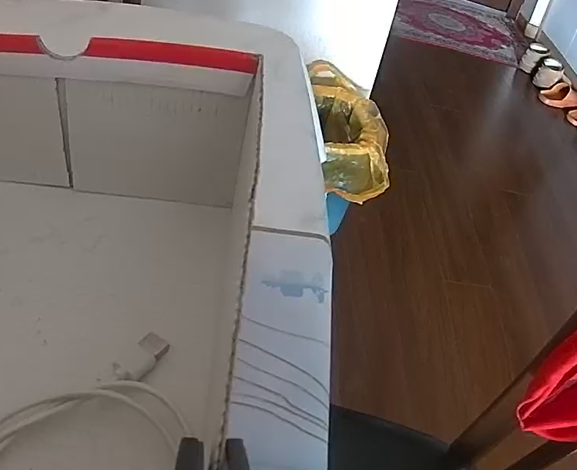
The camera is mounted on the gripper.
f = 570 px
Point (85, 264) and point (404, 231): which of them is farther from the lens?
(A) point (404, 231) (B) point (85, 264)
A

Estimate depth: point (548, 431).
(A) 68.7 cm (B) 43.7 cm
B

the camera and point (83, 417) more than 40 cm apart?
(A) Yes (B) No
B

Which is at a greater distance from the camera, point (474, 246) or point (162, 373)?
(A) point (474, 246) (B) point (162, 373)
A

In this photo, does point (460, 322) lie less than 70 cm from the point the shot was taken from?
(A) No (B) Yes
A

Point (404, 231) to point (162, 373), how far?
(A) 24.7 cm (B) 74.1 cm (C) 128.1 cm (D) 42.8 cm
C

